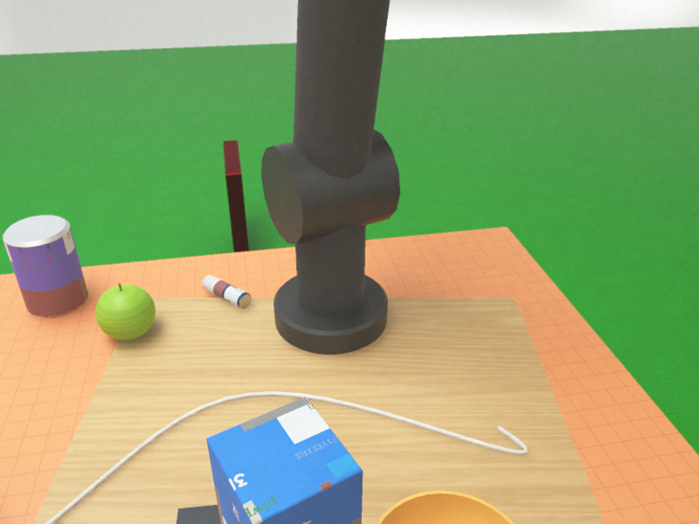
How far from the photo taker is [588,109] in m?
3.548

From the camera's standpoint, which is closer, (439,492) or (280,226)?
(439,492)

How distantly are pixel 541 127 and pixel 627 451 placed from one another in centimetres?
293.1

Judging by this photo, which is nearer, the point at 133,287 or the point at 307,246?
the point at 307,246

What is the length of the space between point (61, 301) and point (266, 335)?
0.259m

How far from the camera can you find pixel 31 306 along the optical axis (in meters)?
0.766

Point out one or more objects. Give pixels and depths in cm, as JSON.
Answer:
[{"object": "battery", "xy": [226, 291], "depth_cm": 79.4}]

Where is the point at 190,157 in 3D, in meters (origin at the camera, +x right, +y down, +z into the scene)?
(-0.747, -0.492, 2.932)

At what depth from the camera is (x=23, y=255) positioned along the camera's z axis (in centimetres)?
72.2

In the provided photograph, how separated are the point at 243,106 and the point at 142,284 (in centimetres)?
290.0

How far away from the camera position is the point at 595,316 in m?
1.905

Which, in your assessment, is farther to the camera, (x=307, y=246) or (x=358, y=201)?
(x=307, y=246)

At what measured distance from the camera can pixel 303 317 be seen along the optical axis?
0.721m

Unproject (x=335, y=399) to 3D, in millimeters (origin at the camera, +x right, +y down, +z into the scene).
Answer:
(-14, 144, 652)

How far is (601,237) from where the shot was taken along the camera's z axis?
231.7cm

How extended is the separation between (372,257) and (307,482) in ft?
1.865

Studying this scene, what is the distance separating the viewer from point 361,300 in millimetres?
739

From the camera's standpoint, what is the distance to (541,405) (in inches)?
25.69
